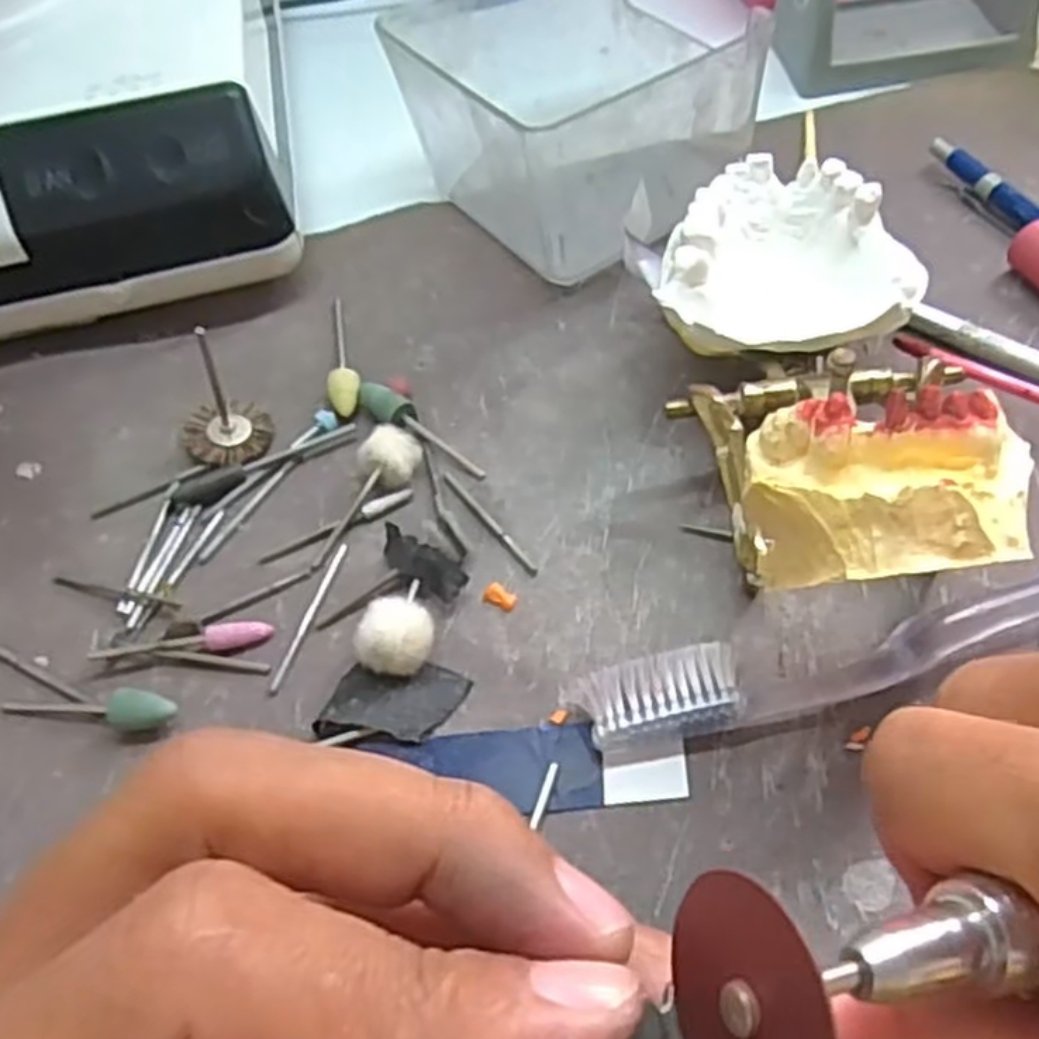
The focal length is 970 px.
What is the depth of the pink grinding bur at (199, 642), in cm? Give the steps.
Opposite edges: (94, 650), (274, 633)
Actual span ≈ 4.6 cm
Span in pixels = √((274 − 94)² + (650 − 633)²) = 181 px
Depth = focal length × actual span ÷ span in pixels = 970 × 4.6 ÷ 181 = 24.7 cm
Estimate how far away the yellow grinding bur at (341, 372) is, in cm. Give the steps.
Opposite edges: (341, 300), (333, 411)
Actual span ≈ 3.4 cm
Span in pixels = √((341 − 333)² + (411 − 300)²) = 111 px
Depth = focal length × actual span ÷ span in pixels = 970 × 3.4 ÷ 111 = 29.7 cm
